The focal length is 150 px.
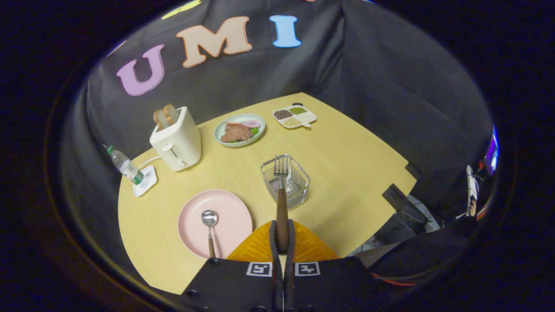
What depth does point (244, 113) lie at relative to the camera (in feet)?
2.296

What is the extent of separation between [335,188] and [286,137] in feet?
0.901

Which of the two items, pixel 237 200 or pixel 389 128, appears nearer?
pixel 237 200

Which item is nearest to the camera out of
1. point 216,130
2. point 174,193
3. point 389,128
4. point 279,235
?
point 279,235

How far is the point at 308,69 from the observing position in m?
0.785

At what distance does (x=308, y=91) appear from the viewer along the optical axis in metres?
0.914

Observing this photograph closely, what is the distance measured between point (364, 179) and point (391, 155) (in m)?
0.197

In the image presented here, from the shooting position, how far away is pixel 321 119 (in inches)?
24.83

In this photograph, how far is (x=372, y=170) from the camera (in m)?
0.397

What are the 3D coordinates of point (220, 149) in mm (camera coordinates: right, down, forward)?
(-206, -30, 511)

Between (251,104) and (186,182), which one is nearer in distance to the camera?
(186,182)

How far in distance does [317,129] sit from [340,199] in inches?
13.65

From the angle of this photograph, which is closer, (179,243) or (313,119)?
(179,243)

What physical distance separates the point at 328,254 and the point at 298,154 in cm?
41.9

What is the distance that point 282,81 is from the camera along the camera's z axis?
0.789m

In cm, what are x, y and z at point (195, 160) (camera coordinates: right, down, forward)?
(-27.4, 1.5, 44.4)

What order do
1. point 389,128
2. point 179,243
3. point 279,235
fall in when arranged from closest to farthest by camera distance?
point 279,235, point 179,243, point 389,128

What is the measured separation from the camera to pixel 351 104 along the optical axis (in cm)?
91.2

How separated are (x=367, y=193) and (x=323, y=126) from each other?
36.9 centimetres

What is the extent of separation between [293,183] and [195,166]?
13.20 inches

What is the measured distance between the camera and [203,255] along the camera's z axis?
0.227 m

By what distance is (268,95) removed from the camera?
82.5cm

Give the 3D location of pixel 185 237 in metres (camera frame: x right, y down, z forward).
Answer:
(-0.226, 0.220, 0.252)
